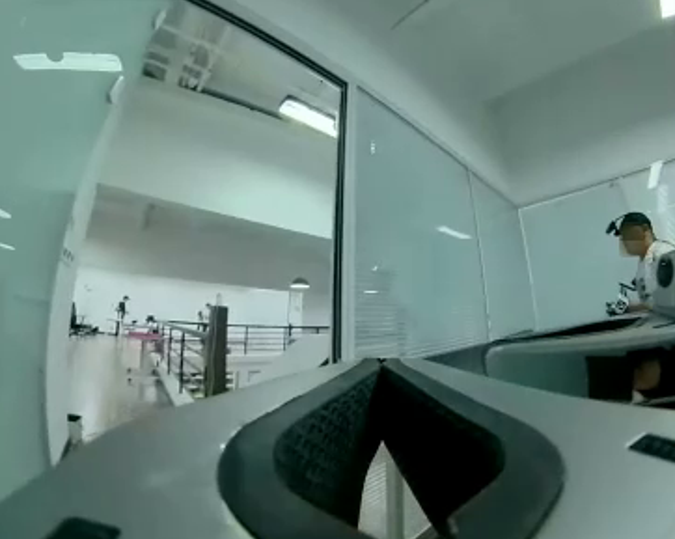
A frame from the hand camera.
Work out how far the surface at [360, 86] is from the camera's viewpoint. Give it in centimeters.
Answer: From the viewpoint of this photo, the surface at [360, 86] is 130.7 centimeters away.
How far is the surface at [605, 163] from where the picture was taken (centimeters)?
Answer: From where the picture was taken, the surface at [605, 163] is about 199.1 centimeters away.
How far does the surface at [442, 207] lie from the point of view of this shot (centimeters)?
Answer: The camera sees the surface at [442, 207] at a depth of 167.3 centimeters.
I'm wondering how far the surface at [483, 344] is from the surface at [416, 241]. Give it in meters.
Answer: Straight-line distance, the surface at [416, 241] to the surface at [483, 344]: 0.913 meters.
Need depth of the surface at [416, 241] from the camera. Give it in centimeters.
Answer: The surface at [416, 241] has a depth from the camera of 143.8 centimeters.
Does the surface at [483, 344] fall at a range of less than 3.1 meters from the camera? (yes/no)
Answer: yes
